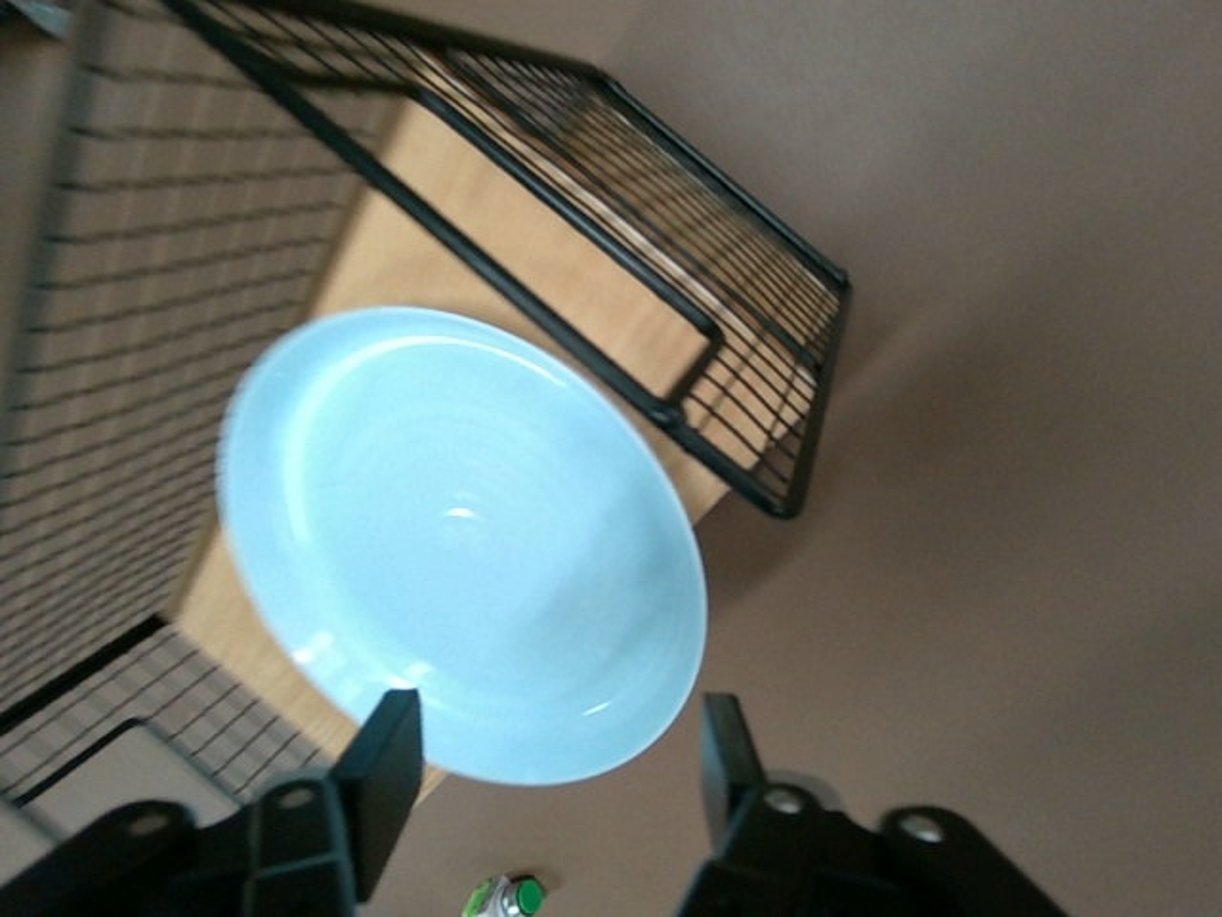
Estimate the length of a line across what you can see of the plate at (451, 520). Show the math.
True size: about 17.7 cm
Edge pixels: (269, 349), (656, 737)
Size in pixels = sqrt((656 - 269)^2 + (737 - 349)^2) = 548 px
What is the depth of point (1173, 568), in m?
0.351
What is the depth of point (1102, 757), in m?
0.398
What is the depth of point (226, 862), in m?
0.106
